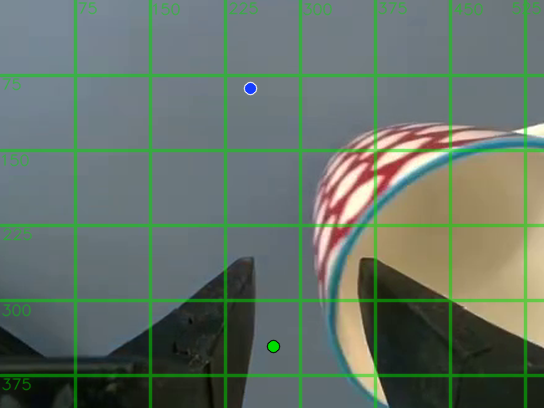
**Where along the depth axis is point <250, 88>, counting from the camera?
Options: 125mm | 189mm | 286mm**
189mm

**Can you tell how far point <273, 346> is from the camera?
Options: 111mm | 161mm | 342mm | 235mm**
235mm

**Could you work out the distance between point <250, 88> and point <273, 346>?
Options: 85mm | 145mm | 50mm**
145mm

